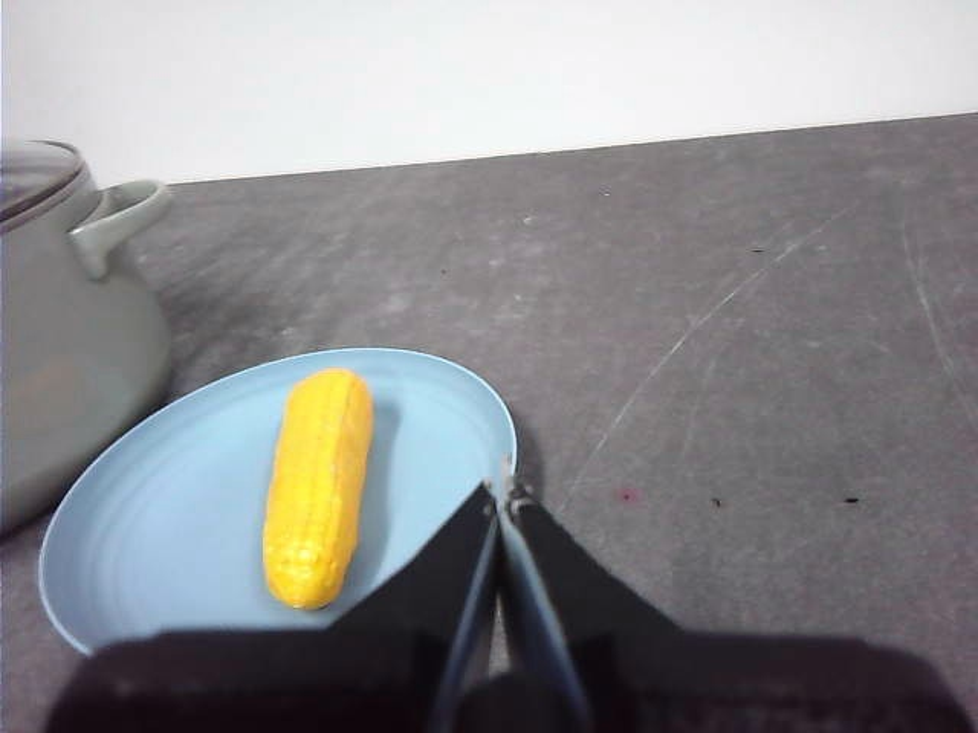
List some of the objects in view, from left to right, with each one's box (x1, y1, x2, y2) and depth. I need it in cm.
- gray cooking pot: [0, 140, 171, 533]; 31.7 cm
- light blue plate: [40, 348, 517, 654]; 30.5 cm
- yellow corn cob: [263, 368, 373, 609]; 26.5 cm

